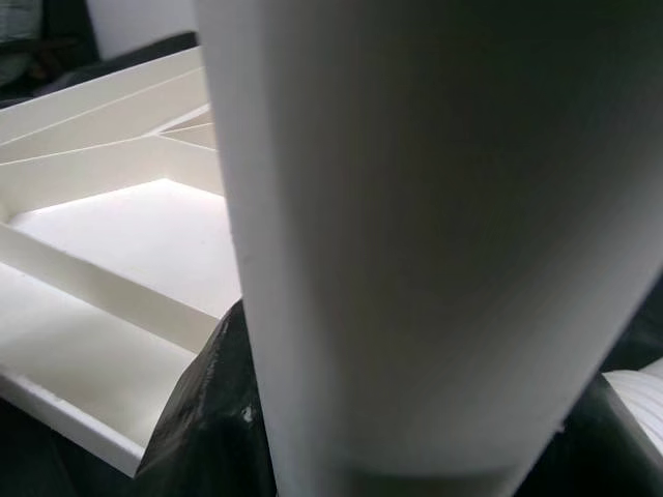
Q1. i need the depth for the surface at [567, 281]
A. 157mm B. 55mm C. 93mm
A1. B.

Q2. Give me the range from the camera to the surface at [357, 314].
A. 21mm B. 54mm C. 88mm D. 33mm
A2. B.

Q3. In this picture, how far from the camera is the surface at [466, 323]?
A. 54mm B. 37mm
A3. A.

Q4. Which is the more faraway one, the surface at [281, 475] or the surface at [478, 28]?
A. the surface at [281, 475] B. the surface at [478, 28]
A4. A.

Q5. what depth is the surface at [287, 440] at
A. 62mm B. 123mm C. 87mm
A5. A.

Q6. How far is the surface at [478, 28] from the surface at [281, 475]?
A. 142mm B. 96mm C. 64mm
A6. C.

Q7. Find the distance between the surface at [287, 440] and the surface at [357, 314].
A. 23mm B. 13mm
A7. A.

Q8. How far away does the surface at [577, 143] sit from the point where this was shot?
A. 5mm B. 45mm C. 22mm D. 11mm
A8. B.

